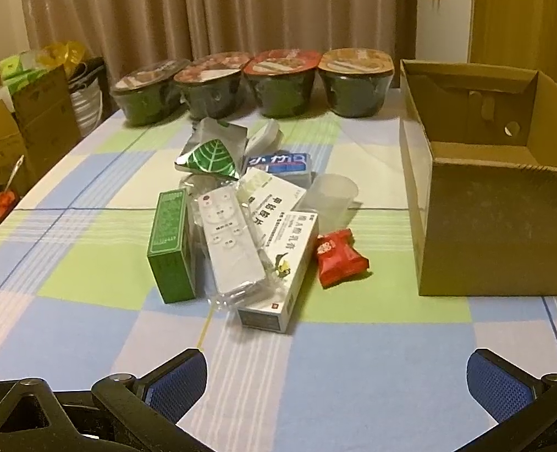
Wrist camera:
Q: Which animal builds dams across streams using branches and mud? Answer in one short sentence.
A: Beavers build dams out of branches and mud.
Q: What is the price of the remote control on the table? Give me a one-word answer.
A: Unknown
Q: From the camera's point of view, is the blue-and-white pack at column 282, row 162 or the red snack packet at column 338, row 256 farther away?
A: the blue-and-white pack
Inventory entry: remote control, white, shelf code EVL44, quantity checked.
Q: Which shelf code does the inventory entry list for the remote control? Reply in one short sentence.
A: The shelf code listed is EVL44.
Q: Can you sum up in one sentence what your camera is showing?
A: A table with a checked cloth holds a pile of small packages and a remote control, with sealed bowls lined up behind them and an open cardboard box on the right.
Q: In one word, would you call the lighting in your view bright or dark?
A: Bright
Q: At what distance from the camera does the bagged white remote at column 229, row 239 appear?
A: 35.6 cm
